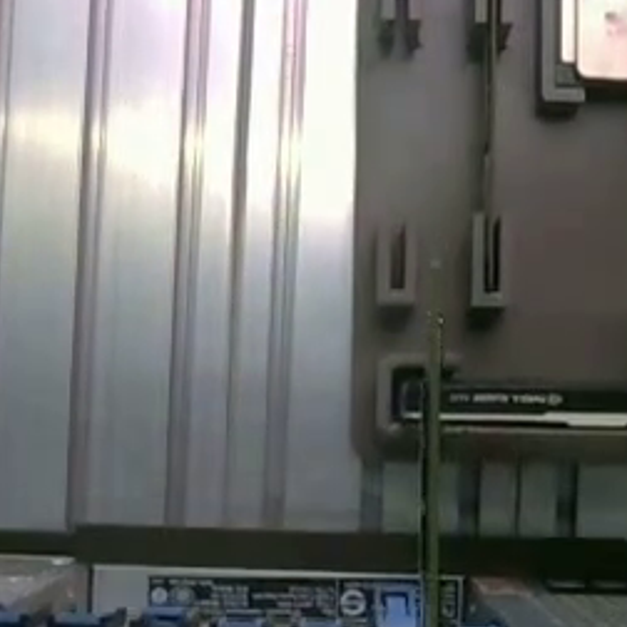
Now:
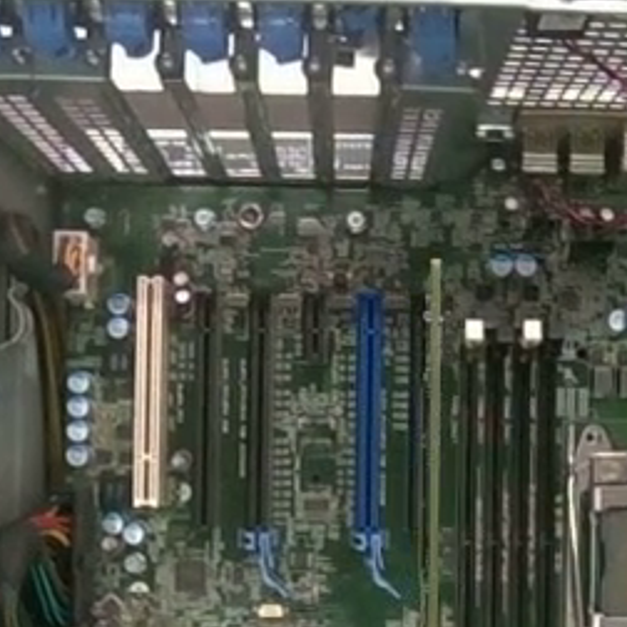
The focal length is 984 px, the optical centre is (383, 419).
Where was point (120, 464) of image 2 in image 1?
out of view
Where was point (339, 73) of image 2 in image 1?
out of view
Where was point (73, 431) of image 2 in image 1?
out of view
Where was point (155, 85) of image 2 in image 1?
out of view
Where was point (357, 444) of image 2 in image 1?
out of view
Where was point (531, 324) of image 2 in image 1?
out of view
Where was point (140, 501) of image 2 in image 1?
out of view
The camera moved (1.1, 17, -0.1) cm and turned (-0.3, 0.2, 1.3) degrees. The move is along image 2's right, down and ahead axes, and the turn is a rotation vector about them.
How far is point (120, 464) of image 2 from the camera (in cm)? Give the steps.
Match in image 1: out of view, so can't triangulate
Depth ≈ 37.1 cm
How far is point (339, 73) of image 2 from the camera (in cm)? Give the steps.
Match in image 1: out of view, so can't triangulate
Depth ≈ 27.4 cm
